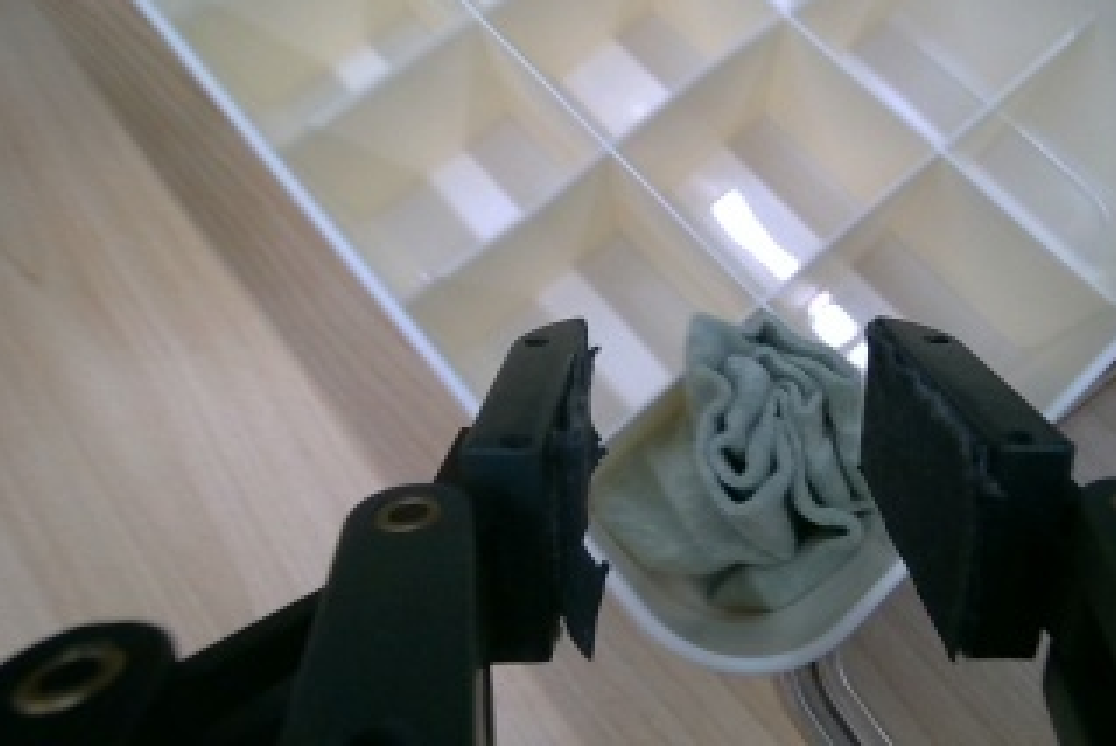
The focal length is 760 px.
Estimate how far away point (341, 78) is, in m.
0.260
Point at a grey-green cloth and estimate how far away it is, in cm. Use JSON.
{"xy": [739, 509], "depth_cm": 16.1}
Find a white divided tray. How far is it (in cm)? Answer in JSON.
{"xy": [676, 173], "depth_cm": 23.8}
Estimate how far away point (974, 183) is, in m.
0.193
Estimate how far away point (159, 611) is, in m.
0.210
